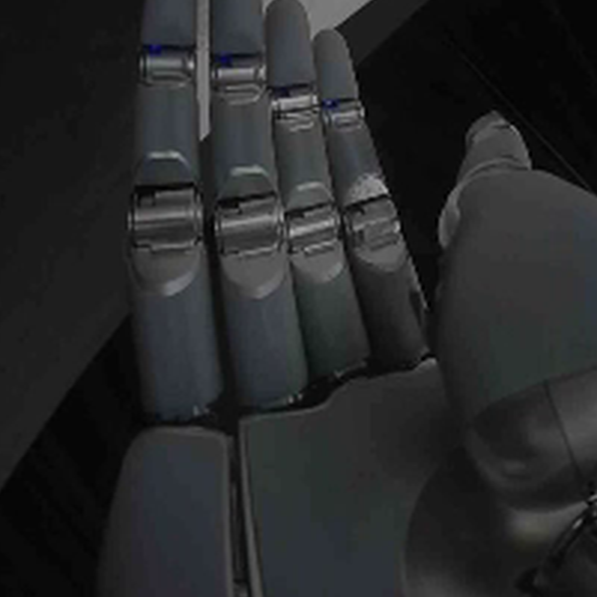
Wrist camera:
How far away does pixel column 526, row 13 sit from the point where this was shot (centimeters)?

67.4 centimeters

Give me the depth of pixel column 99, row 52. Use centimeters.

14.5 centimeters

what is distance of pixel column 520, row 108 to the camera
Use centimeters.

73.6 centimeters

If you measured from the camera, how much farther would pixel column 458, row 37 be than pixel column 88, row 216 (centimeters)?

51.9 centimeters

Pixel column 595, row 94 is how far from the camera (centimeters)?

68.2 centimeters

